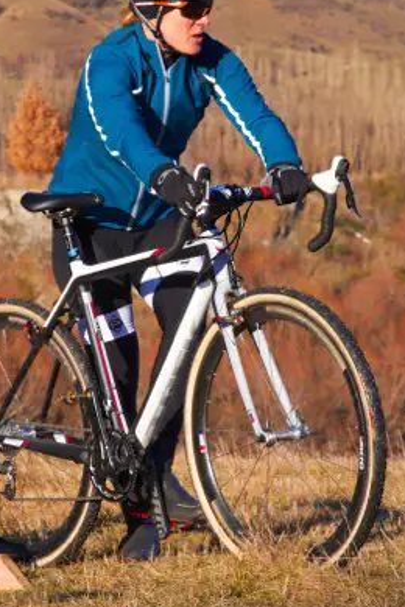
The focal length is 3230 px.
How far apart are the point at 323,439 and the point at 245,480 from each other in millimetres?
5878

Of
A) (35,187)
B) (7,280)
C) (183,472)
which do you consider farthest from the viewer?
(35,187)

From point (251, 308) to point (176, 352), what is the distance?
454 millimetres

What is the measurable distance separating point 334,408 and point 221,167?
51.0 m

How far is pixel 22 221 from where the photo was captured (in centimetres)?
5785

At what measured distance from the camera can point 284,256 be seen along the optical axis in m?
47.2

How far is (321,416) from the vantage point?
12817 millimetres

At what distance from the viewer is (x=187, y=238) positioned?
10.0m

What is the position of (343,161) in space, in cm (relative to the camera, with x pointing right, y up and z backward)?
(42, 43, -966)

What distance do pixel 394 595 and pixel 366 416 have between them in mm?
612

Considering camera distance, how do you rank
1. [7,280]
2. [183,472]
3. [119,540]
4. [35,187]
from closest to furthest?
[119,540] → [183,472] → [7,280] → [35,187]

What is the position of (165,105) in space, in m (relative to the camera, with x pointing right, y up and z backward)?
(-0.12, 0.63, -10.32)

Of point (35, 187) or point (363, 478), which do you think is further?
point (35, 187)

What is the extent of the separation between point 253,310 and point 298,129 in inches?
2415

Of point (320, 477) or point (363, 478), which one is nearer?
point (363, 478)

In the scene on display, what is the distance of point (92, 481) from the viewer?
10311 mm

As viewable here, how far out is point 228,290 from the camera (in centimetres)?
1012

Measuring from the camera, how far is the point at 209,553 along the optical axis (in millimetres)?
10593

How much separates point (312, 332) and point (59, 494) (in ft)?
5.75

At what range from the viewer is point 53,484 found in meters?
11.3

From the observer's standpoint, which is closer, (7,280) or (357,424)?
(357,424)

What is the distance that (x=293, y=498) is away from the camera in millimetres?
11167

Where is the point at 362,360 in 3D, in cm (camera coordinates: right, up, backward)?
(47, -17, -950)
